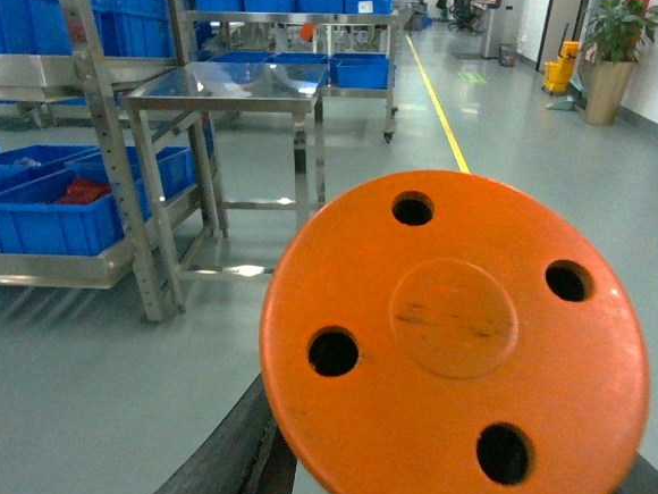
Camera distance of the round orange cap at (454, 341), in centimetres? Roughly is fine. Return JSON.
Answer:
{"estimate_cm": 8}
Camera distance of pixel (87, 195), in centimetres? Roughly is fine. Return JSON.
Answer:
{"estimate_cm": 164}
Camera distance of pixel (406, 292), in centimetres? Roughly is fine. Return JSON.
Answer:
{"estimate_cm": 8}
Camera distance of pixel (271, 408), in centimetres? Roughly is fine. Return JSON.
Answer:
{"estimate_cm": 7}
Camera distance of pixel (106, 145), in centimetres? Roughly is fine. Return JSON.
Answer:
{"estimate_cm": 130}
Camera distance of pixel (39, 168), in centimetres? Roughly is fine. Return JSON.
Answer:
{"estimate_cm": 179}
